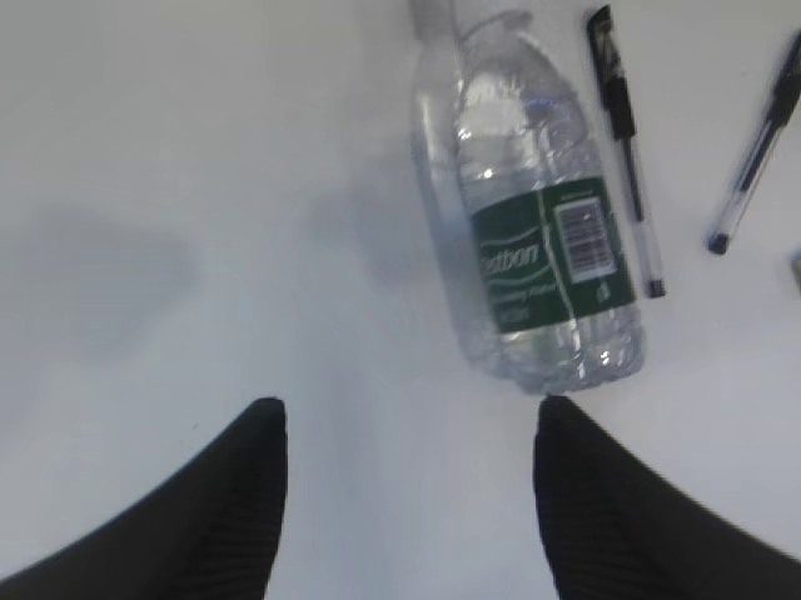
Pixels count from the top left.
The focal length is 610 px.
From the middle of the image, which direction, left or right, should a sideways sweep go so that it meets the bottle seen at x=568, y=334 on its way to the border?
Right.

If the bottle seen at x=568, y=334 were dragged vertically to the bottom of the photo, would the bottom-right quarter contain it?
Yes.

